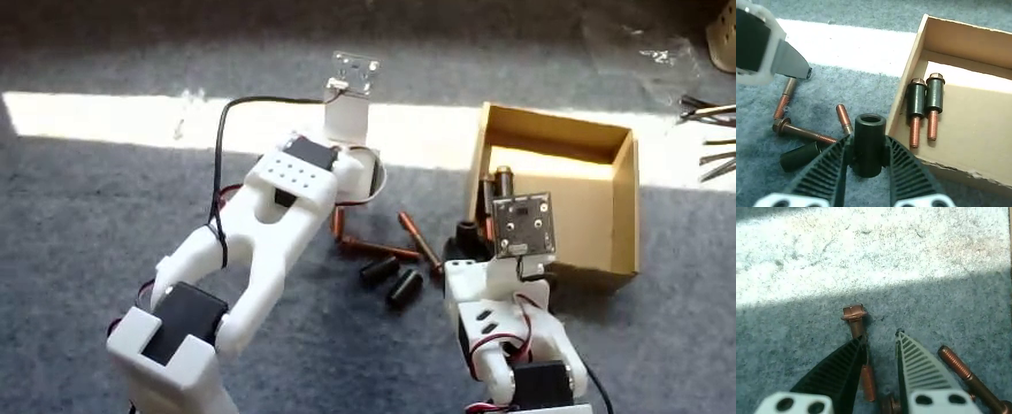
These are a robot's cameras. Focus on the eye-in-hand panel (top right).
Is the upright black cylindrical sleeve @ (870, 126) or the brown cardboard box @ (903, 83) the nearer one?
upright black cylindrical sleeve

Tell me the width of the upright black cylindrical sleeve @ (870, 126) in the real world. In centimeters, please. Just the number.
1.9

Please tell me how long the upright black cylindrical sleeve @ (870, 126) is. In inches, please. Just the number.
1.5

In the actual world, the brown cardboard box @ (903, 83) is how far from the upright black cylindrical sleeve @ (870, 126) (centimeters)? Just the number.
7.5

